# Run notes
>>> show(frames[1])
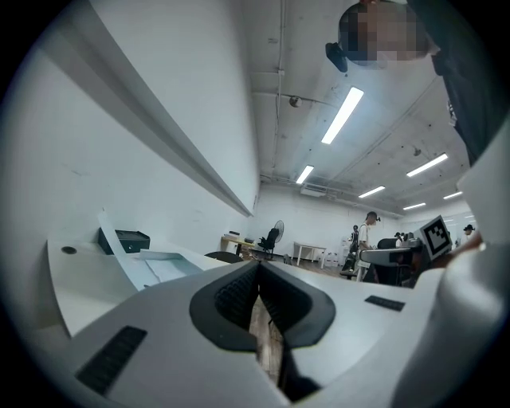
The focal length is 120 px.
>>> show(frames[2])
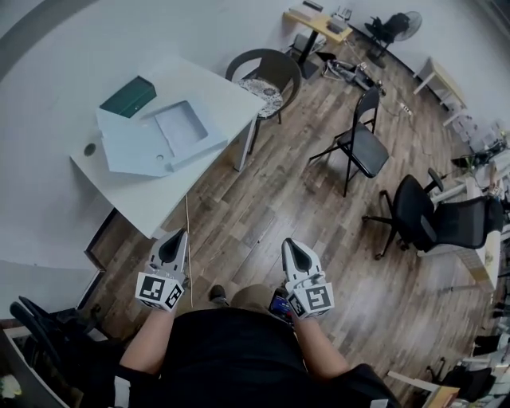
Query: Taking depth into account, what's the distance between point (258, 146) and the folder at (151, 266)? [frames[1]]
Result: 3.29 m
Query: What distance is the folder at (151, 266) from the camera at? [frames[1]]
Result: 0.38 m
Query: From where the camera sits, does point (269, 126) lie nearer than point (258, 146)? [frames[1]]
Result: yes
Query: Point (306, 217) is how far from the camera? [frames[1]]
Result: 4.87 m
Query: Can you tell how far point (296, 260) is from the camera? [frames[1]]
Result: 4.10 m
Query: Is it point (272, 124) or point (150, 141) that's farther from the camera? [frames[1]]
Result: point (272, 124)
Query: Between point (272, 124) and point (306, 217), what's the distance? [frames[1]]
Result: 3.86 m
